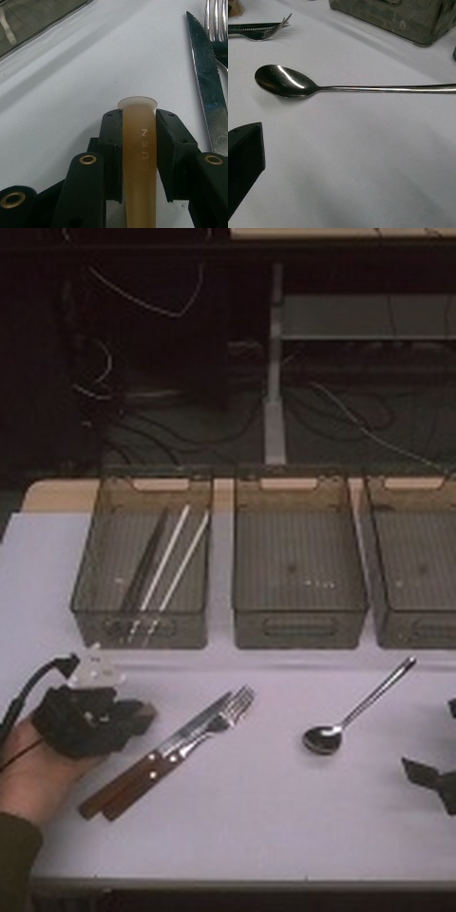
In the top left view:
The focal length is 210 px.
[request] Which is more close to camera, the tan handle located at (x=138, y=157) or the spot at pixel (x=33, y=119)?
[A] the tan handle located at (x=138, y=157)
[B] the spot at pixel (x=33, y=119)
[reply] [A] the tan handle located at (x=138, y=157)
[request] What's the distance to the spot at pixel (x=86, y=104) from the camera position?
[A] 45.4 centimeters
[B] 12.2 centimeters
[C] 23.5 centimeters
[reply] [B] 12.2 centimeters
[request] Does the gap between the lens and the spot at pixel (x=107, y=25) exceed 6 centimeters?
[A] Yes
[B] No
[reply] [A] Yes
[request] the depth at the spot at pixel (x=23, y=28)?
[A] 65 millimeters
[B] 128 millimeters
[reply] [B] 128 millimeters
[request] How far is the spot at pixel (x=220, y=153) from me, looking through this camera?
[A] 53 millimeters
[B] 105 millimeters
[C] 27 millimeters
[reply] [B] 105 millimeters
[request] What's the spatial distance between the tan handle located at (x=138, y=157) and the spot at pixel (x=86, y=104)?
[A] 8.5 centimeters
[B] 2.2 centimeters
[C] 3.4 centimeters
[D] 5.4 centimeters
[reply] [D] 5.4 centimeters
